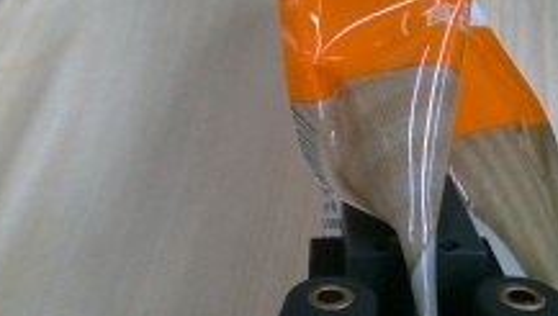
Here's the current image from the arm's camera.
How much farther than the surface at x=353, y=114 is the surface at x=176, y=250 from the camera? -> 6.3 centimeters
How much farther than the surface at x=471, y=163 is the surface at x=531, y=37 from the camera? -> 10.1 centimeters
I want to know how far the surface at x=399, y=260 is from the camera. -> 8.2 centimeters
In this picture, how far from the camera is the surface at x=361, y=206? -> 9.4 centimeters
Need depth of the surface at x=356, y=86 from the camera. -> 10.2 centimeters
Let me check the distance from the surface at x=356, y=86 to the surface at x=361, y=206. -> 2.3 centimeters
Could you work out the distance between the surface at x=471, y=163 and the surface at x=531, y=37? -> 12.8 centimeters
